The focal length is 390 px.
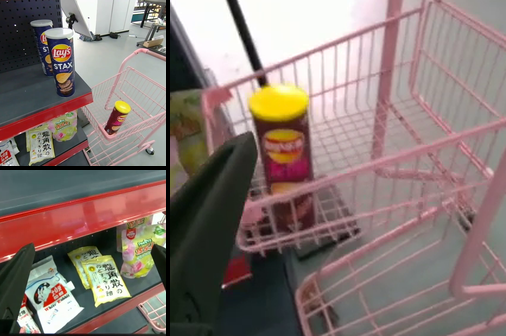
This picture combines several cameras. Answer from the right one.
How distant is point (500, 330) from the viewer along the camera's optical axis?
101.4 cm

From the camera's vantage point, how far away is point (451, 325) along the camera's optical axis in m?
1.034

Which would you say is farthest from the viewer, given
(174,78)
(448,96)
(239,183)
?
(448,96)

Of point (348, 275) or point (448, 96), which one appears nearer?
point (348, 275)

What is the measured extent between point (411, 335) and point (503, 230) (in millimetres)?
446

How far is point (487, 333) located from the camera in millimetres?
1015

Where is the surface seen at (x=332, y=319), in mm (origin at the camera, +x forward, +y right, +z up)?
(1073, -14, -404)

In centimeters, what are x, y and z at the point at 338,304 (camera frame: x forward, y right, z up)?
(111.1, 0.2, -38.0)

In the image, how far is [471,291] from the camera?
724 mm

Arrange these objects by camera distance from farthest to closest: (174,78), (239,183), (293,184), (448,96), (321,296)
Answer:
1. (448,96)
2. (321,296)
3. (174,78)
4. (293,184)
5. (239,183)

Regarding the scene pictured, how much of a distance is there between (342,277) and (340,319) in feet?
0.414

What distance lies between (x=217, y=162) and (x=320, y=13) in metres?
2.677

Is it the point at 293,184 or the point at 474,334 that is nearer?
the point at 293,184

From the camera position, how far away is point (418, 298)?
109.5 centimetres

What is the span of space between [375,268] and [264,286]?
322 millimetres

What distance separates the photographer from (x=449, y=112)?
172.2cm

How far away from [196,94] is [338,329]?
66.3 cm

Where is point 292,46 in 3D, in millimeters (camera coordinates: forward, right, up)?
(2341, -261, 712)

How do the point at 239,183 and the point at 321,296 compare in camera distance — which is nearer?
the point at 239,183

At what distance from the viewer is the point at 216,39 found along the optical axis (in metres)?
2.489

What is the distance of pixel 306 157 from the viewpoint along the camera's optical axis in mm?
507

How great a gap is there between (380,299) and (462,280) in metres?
0.460

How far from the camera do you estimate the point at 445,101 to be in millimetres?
1820
